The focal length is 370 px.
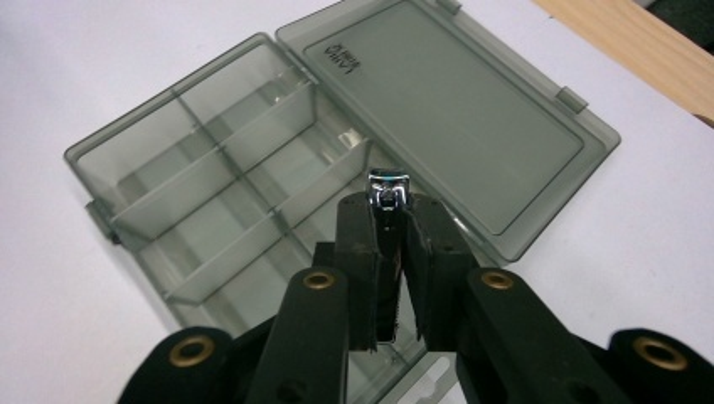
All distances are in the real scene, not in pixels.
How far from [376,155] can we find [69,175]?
7.58 inches

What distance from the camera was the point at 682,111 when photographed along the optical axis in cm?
25.9

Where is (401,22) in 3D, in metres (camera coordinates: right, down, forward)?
(0.034, -0.134, 0.274)

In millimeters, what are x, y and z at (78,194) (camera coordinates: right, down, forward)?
(-171, -4, 224)

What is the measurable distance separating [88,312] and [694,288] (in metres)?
0.35

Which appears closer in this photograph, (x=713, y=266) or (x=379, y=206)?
(x=379, y=206)

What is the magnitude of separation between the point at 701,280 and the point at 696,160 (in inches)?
3.25

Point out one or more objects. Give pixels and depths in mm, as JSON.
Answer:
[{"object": "nail clipper", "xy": [388, 196], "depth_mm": 89}, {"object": "organizer box", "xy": [354, 159], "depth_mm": 206}]

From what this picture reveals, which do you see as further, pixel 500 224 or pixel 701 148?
pixel 701 148

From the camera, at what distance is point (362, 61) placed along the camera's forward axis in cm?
25.5

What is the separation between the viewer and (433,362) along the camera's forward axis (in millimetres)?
165

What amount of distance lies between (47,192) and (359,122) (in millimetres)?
196

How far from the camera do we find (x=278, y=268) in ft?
0.70

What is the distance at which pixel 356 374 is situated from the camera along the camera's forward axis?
194mm

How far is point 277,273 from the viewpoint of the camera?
0.694ft

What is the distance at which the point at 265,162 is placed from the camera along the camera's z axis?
9.27 inches

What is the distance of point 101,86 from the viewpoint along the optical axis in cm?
25.2
